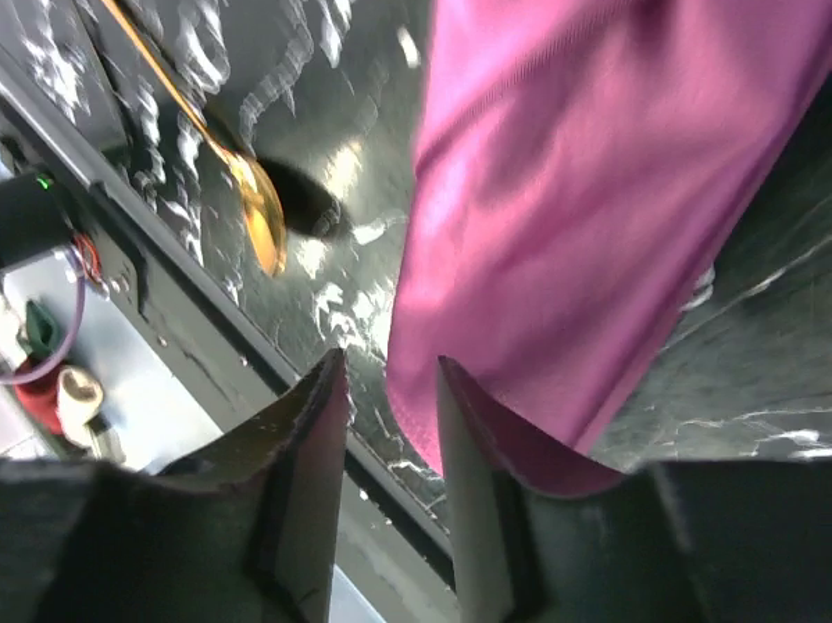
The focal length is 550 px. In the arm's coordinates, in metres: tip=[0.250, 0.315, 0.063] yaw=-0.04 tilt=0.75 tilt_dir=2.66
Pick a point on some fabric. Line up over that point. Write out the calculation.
Fabric: at (614, 101)
Spot straight below the gripper: (433, 330)
Error right in the picture ≈ 0.034 m
Error up in the picture ≈ 0.068 m
Picture right, in the arm's axes = (cos(yaw), sin(yaw)) = (cos(-0.04), sin(-0.04)) = (0.999, -0.040)
Picture up, in the arm's axes = (-sin(yaw), cos(yaw)) = (0.040, 0.999)
Move = error right · picture right + error up · picture up = 0.034 · (0.999, -0.040) + 0.068 · (0.040, 0.999) = (0.037, 0.067) m
New position = tip + move = (0.250, 0.315) + (0.037, 0.067) = (0.287, 0.382) m
Length of the move = √(0.037² + 0.067²) = 0.077 m
Lined up already (within 0.02 m)? 0.077 ≥ 0.02, so no
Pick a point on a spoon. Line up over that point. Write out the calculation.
Spoon: at (265, 221)
Spot straight below the gripper: (433, 330)
Error right in the picture ≈ -0.097 m
Error up in the picture ≈ 0.002 m
Picture right, in the arm's axes = (cos(yaw), sin(yaw)) = (cos(-0.04), sin(-0.04)) = (0.999, -0.040)
Picture up, in the arm's axes = (-sin(yaw), cos(yaw)) = (0.040, 0.999)
Move = error right · picture right + error up · picture up = -0.097 · (0.999, -0.040) + 0.002 · (0.040, 0.999) = (-0.097, 0.006) m
New position = tip + move = (0.250, 0.315) + (-0.097, 0.006) = (0.153, 0.321) m
Length of the move = √((-0.097)² + 0.006²) = 0.097 m
Lined up already (within 0.02 m)? 0.097 ≥ 0.02, so no
